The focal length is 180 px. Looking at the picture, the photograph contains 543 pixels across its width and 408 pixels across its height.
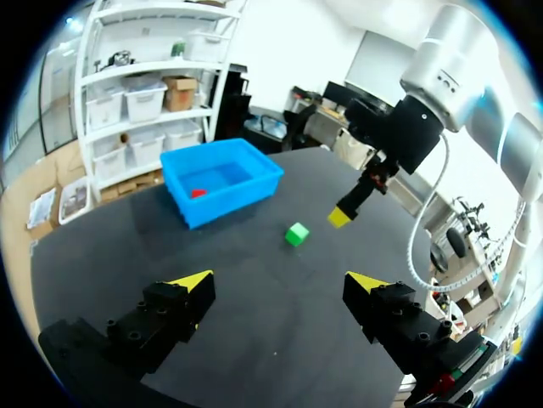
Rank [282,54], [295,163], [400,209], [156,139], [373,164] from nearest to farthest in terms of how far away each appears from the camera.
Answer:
1. [373,164]
2. [295,163]
3. [400,209]
4. [156,139]
5. [282,54]

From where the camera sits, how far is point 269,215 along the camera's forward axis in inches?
15.15

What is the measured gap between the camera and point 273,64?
171.8 centimetres

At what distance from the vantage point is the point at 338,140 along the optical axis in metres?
1.766

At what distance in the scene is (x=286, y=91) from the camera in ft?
7.203

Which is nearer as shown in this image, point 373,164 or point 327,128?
point 373,164

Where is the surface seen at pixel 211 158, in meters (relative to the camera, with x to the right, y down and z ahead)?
(-0.169, -0.123, 0.414)

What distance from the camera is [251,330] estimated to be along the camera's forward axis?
20.6 cm

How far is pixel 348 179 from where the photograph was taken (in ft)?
2.173

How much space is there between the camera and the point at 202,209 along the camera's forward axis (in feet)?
0.928

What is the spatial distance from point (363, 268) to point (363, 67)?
3.592 meters

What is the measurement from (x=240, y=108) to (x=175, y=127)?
2.148 feet

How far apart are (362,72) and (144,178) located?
366.1cm

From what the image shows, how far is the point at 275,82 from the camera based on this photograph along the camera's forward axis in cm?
195.2

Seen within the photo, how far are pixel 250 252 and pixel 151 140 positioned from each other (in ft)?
4.298

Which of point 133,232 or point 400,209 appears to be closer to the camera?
point 133,232

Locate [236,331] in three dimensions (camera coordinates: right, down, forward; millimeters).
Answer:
(-59, 168, 198)

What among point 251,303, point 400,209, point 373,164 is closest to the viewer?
point 373,164

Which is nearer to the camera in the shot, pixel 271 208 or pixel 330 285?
pixel 330 285

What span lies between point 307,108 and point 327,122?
1.679 metres

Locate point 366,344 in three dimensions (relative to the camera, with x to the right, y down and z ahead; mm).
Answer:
(156, 246, 223)

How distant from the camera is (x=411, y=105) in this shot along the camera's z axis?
5.01 inches

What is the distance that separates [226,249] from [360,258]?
11.55 inches
